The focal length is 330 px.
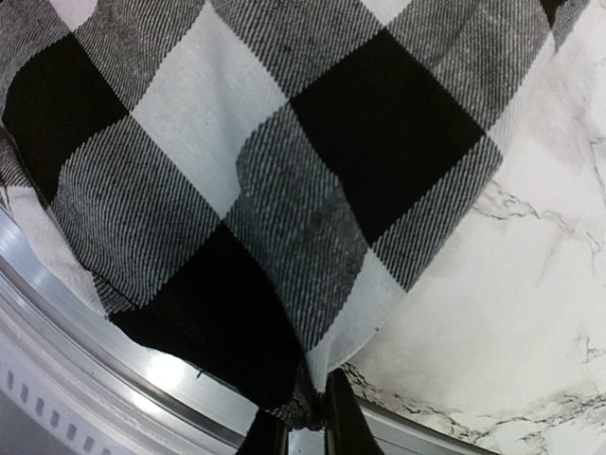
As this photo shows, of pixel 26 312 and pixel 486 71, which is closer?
pixel 486 71

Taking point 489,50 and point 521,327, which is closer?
point 489,50

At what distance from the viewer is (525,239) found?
0.091 m

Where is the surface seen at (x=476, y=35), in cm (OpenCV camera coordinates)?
(5.4, -5.6, 7.5)

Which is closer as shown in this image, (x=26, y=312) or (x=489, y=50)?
(x=489, y=50)

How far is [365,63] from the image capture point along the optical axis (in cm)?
8.2

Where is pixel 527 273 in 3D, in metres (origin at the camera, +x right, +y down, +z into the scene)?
(0.081, 0.017, 0.093)

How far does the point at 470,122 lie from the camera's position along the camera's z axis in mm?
79

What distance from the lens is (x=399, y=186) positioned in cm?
8.2

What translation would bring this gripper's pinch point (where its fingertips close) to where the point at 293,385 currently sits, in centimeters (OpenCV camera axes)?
(-0.2, -1.1, -1.7)

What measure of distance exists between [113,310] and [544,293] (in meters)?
0.150

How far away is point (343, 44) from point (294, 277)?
0.066 m

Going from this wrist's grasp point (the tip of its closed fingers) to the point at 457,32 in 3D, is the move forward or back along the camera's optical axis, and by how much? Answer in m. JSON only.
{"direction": "back", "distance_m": 0.017}

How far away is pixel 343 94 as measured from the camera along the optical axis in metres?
0.083

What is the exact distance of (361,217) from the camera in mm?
83

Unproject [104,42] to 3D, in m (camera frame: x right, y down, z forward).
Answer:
(-0.062, -0.059, 0.082)

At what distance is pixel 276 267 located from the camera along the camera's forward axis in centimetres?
9.0

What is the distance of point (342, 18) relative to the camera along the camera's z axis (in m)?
0.079

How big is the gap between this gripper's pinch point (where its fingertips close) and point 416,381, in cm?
4.2

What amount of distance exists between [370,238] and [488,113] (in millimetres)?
51

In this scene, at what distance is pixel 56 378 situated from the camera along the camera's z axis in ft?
0.356

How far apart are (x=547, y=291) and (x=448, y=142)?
0.072m

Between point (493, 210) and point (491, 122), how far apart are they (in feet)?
0.091

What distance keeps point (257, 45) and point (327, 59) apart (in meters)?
0.020

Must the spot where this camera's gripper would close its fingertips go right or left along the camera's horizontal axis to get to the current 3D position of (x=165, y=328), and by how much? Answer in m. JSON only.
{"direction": "left", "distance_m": 0.040}
